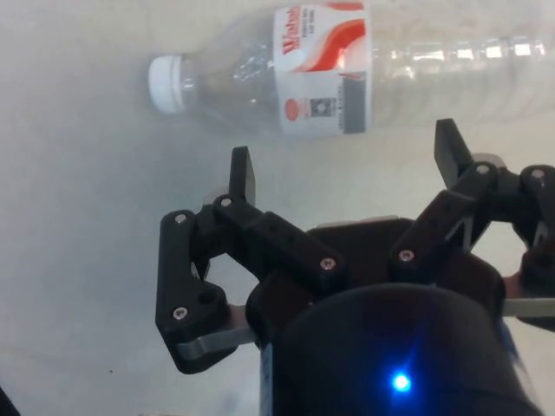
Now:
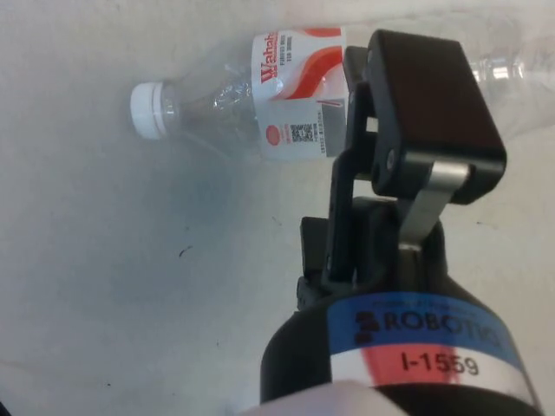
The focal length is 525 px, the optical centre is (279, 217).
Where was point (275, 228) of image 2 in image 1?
[285, 211]
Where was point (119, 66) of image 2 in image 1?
[137, 39]
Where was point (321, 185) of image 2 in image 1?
[333, 167]
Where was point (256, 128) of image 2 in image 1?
[275, 101]
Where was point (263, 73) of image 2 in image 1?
[285, 44]
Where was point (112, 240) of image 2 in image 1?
[121, 220]
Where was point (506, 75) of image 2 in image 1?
[529, 52]
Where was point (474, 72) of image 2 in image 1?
[497, 47]
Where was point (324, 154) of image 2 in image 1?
[342, 131]
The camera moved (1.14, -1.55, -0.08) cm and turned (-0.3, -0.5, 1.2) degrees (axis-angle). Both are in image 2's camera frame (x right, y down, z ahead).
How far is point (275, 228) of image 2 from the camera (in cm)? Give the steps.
Match in image 1: (285, 211)
Lens distortion: small
Corrected for the turn = (285, 211) rotated by (0.3, 0.5, -1.2) degrees = (289, 208)
Disparity in y = 208 − 228 = -20 px
Pixels from centre = 208 − 217 = -9 px
Depth = (focal length × move down − pixels from centre × move ahead) ÷ disparity = (525 × (-1.55) − (-9) × (-0.08)) ÷ (-20) = (-813.75 − 0.72) ÷ (-20) = -814.47 ÷ (-20) = 40.7 cm
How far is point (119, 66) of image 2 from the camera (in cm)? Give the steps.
Match in image 1: (137, 39)
Lens distortion: small
Corrected for the turn = (137, 39) rotated by (0.3, 0.5, -1.2) degrees = (138, 39)
Disparity in y = 39 − 66 = -27 px
Pixels from centre = 39 − 217 = -178 px
Depth = (focal length × move down − pixels from centre × move ahead) ÷ disparity = (525 × (-1.55) − (-178) × (-0.08)) ÷ (-27) = (-813.75 − 14.24) ÷ (-27) = -827.99 ÷ (-27) = 30.7 cm
